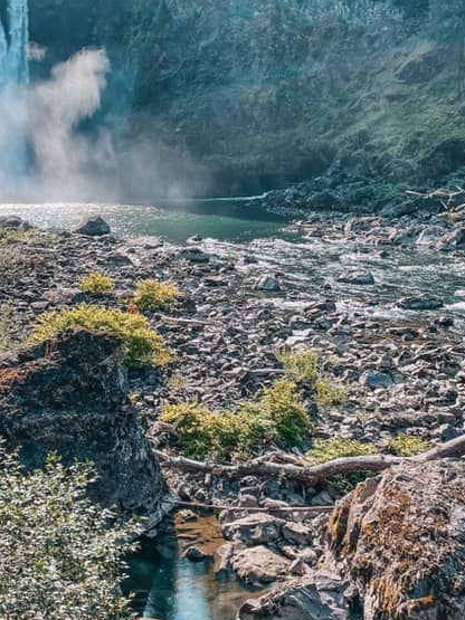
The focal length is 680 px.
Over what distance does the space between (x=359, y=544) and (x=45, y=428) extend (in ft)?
9.97

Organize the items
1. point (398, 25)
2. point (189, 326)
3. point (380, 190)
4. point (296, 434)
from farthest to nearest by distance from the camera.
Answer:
point (398, 25)
point (380, 190)
point (189, 326)
point (296, 434)

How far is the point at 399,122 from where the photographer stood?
133 ft

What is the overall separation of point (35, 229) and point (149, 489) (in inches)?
848

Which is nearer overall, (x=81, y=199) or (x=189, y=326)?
(x=189, y=326)

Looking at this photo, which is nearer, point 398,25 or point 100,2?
point 398,25

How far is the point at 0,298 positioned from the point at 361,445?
9.22 m

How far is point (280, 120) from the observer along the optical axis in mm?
50031

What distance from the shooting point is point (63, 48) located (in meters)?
59.9

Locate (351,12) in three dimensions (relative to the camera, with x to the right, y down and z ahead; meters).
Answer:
(9.08, -22.61, 50.04)

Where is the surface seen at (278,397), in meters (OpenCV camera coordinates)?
(0.61, 1.15, 9.37)

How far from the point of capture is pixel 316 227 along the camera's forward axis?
30.3 meters

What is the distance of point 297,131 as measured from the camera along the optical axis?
47.8 meters

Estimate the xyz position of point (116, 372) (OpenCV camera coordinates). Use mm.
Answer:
(-1232, 652, 7206)

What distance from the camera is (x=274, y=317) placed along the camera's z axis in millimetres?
14937

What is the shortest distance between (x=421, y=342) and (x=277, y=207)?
2601cm

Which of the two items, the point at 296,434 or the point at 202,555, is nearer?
the point at 202,555

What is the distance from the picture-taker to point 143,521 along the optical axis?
6742 millimetres

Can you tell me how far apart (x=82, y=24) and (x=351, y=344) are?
57.8 metres

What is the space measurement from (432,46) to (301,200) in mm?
15344

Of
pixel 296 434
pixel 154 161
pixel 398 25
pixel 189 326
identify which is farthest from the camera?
pixel 154 161

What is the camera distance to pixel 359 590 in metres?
5.65

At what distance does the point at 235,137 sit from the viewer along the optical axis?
5200cm
